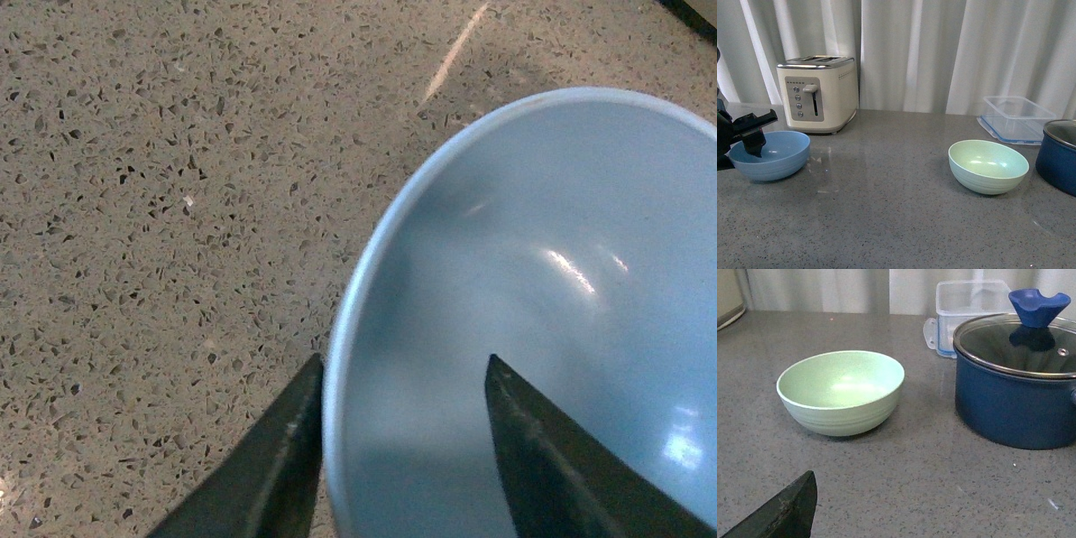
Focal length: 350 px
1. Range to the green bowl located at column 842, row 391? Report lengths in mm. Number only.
432
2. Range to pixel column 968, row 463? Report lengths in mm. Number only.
332
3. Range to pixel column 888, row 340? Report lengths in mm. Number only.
620
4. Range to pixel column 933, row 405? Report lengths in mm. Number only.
426
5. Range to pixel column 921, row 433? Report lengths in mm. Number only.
378
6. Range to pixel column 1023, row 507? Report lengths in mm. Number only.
282
